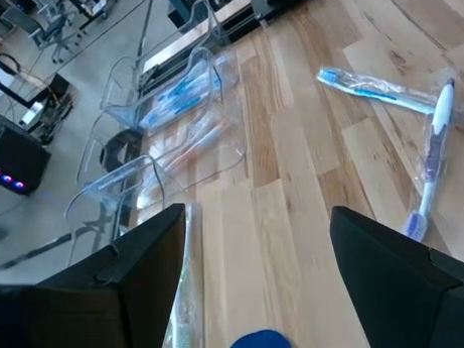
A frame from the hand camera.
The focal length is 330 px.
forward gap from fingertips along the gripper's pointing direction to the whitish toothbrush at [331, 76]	14.9 in
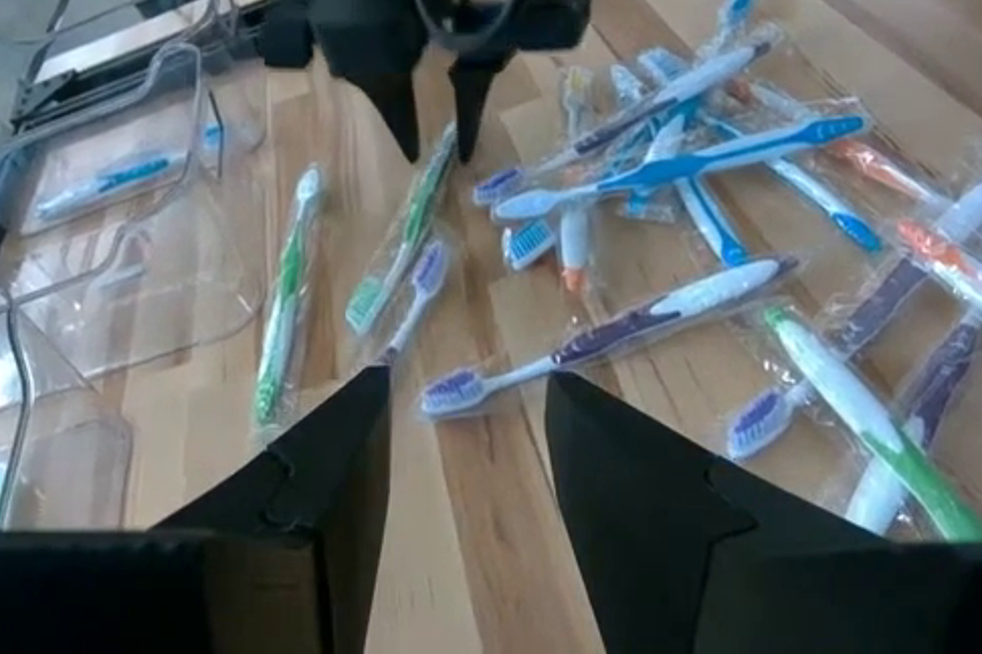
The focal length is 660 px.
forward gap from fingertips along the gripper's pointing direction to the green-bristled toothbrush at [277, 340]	9.4 in
